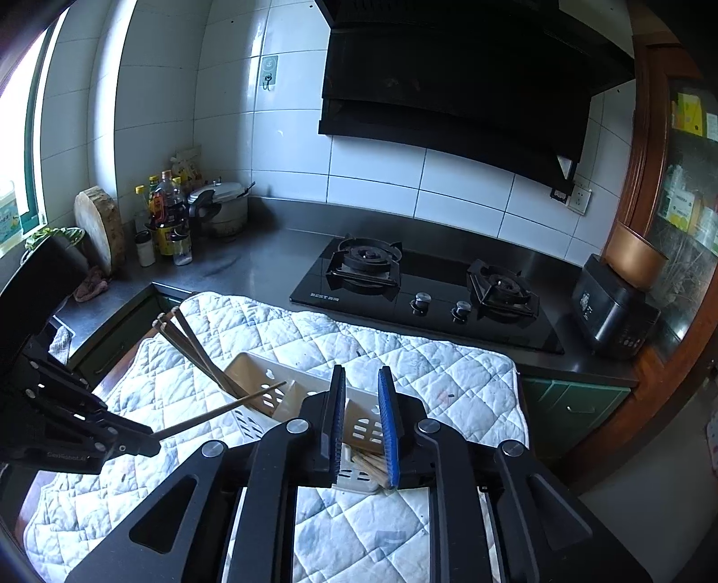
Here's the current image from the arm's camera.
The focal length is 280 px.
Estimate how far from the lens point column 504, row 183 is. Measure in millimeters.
813 mm
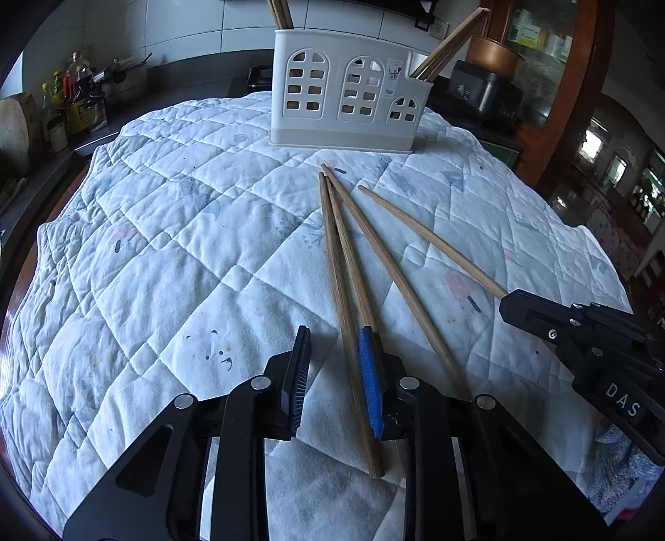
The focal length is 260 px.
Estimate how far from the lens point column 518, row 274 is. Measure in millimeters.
194 mm
